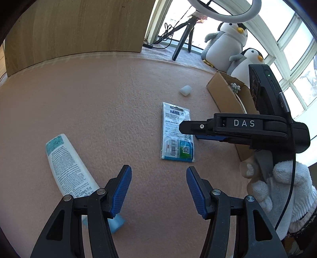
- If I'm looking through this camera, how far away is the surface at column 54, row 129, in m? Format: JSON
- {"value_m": 0.142}
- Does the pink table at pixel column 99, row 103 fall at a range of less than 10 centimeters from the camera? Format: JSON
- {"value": false}
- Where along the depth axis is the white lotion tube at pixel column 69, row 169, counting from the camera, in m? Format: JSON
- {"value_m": 0.107}
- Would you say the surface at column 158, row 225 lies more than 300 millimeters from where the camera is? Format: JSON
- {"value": false}
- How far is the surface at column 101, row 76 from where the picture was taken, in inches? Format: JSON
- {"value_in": 8.8}
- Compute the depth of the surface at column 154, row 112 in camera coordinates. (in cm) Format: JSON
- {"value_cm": 21.6}
